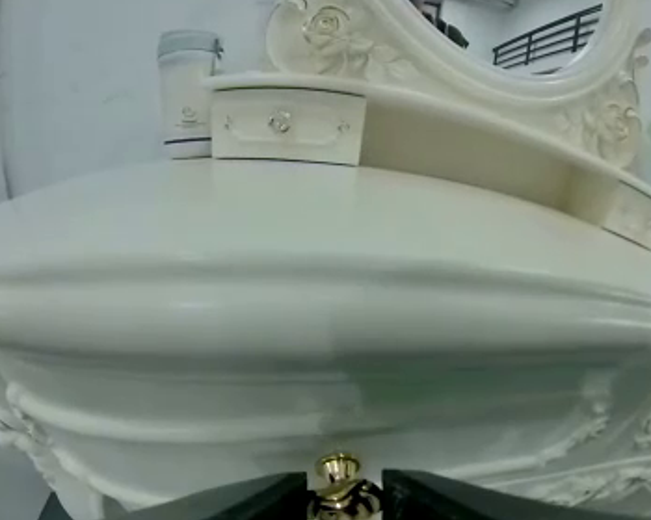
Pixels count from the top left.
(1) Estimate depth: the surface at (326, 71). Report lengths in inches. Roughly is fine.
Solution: It's roughly 11 in from the lens.
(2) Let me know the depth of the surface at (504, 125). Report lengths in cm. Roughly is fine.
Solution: Close to 31 cm.
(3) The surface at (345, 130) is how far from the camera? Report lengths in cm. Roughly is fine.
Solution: Looks like 32 cm.
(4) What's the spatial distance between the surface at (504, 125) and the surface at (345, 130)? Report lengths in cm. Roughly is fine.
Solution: Close to 19 cm.
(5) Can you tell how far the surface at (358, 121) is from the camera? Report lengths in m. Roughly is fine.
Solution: I'd say 0.32 m.
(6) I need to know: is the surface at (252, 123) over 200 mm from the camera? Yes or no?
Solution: yes
